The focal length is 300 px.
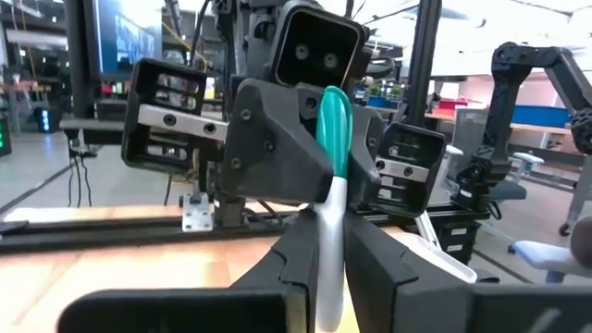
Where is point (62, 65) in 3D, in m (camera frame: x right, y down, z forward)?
(-3.867, -1.708, 4.850)

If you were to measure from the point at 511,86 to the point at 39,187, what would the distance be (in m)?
3.73

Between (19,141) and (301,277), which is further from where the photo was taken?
(19,141)

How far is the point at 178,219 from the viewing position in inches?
21.77

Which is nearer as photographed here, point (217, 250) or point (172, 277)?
point (172, 277)

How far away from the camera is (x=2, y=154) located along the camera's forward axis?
3669mm

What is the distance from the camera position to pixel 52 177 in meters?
3.12

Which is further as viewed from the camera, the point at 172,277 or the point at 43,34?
the point at 43,34

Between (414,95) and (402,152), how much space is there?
451mm

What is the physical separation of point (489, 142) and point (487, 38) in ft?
17.26

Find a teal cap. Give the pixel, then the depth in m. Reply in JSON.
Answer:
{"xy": [335, 134], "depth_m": 0.112}

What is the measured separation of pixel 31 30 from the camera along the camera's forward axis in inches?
175.33

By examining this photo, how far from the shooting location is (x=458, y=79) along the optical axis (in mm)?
4687

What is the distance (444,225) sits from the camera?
692 mm

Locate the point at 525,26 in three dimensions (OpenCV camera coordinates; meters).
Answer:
(3.671, -2.308, 4.775)

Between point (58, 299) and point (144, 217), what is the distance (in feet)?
0.69

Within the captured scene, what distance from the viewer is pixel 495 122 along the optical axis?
2.298 feet

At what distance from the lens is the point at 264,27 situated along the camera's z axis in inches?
9.12
